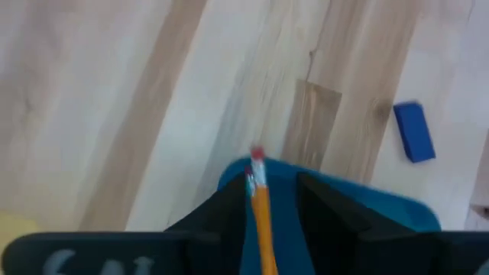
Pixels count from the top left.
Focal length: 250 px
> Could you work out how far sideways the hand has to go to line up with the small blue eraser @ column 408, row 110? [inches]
About 4.8 in to the right, I think.
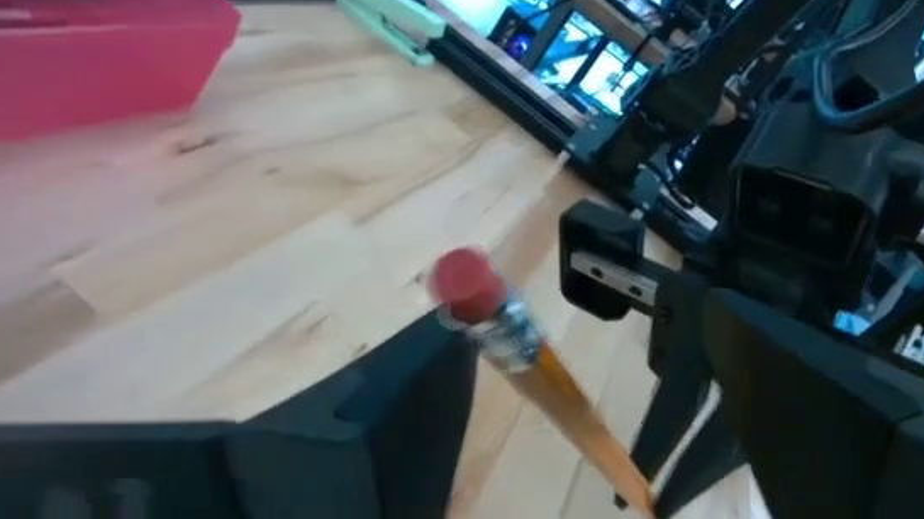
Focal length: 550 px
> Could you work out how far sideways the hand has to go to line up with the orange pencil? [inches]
About 0.7 in to the left, I think.
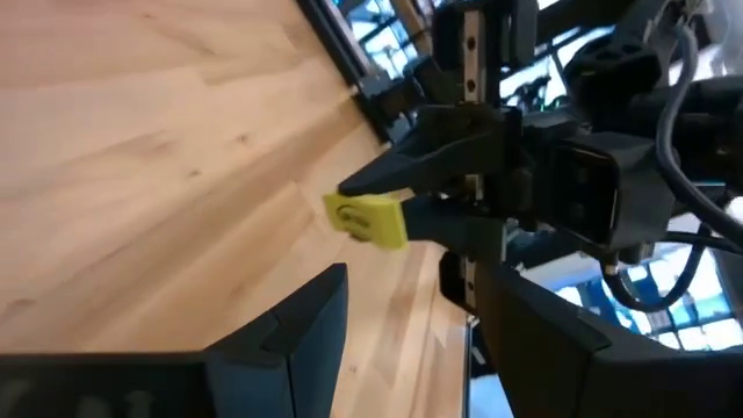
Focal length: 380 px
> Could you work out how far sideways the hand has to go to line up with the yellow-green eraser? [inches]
About 0.6 in to the left, I think.
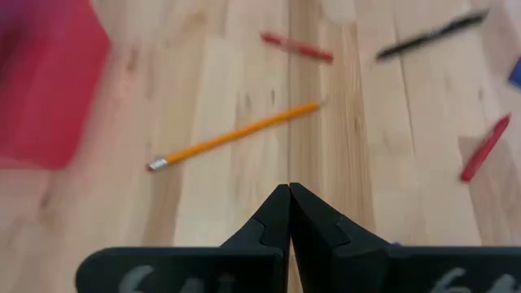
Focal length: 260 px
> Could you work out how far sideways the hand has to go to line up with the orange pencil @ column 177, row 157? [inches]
About 3.6 in to the left, I think.
